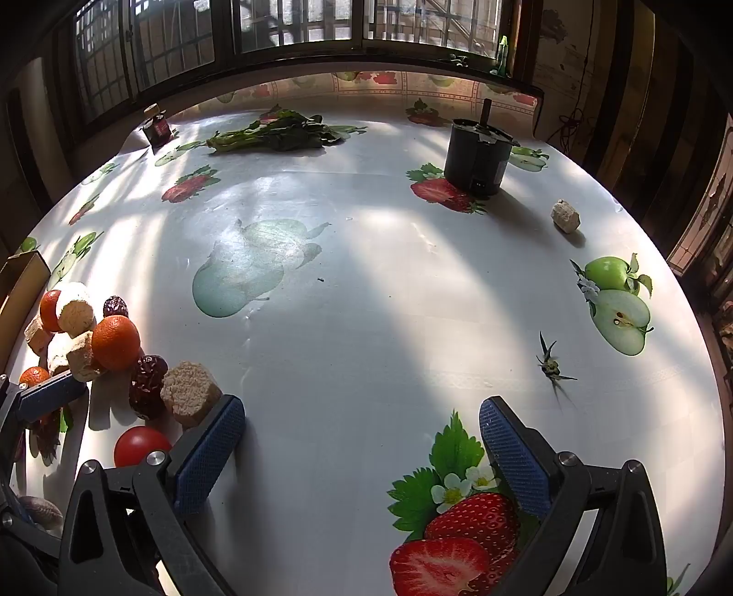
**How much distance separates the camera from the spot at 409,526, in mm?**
84 mm

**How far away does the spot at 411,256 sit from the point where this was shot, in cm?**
16.9 cm

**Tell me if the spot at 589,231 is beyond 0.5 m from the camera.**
No

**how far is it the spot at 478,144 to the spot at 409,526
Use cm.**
25.8 cm

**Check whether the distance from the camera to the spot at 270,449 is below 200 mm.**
Yes

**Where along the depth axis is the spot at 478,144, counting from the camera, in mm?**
188 mm

